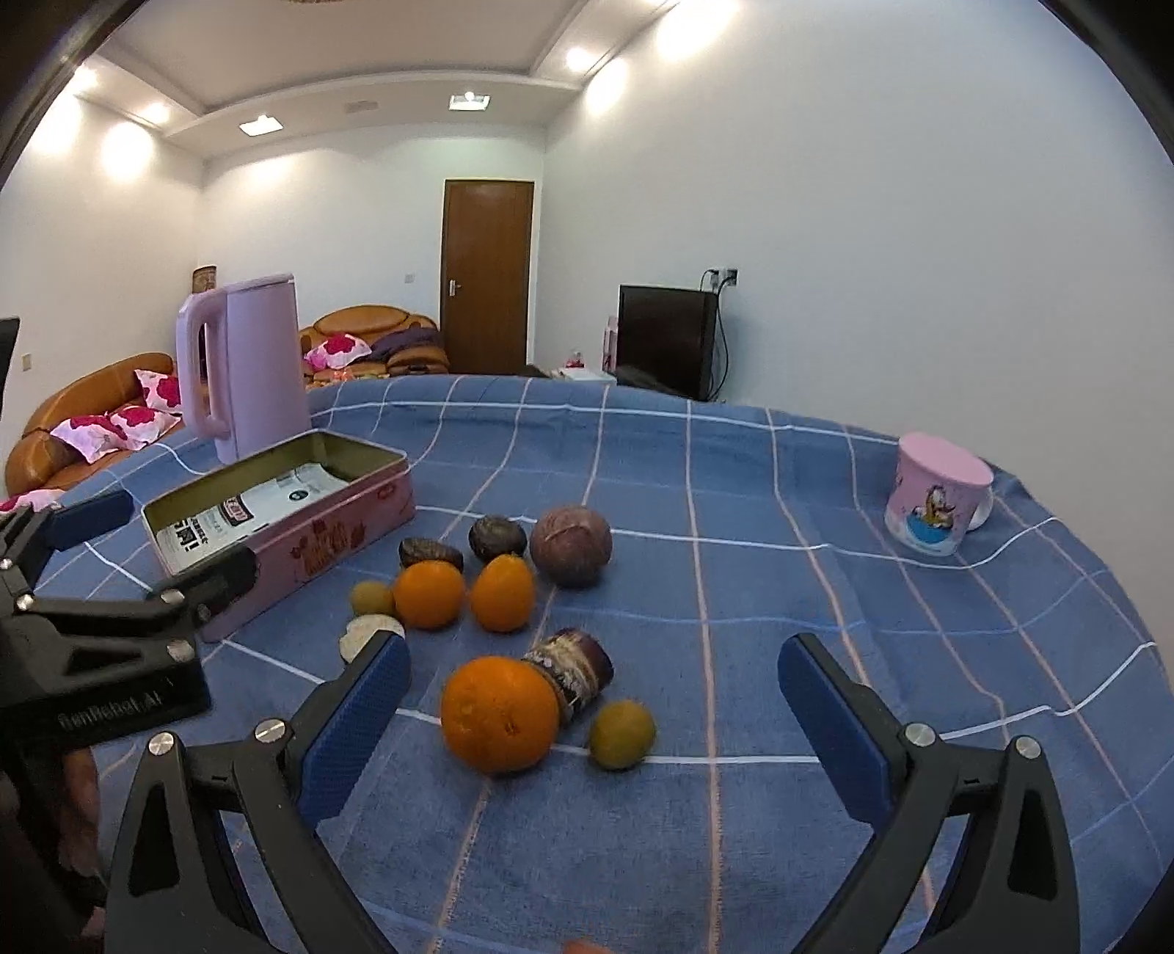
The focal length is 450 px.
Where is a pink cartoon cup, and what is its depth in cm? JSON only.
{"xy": [943, 481], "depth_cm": 29.2}
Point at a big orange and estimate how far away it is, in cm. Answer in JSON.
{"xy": [499, 707], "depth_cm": 14.6}
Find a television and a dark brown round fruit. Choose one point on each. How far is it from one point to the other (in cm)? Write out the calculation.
Television: pixel (666, 326), depth ≈ 178.6 cm
Dark brown round fruit: pixel (572, 538), depth ≈ 25.1 cm
Offset across the image ≈ 84.1 cm
Depth offset = 178.6 - 25.1 = 153.5 cm
Straight-line distance = sqrt(offset across the image^2 + depth offset^2) = sqrt(84.1^2 + 153.5^2) = 175.0 cm
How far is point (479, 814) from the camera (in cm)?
13.6
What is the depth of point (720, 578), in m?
0.285
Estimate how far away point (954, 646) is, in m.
0.216
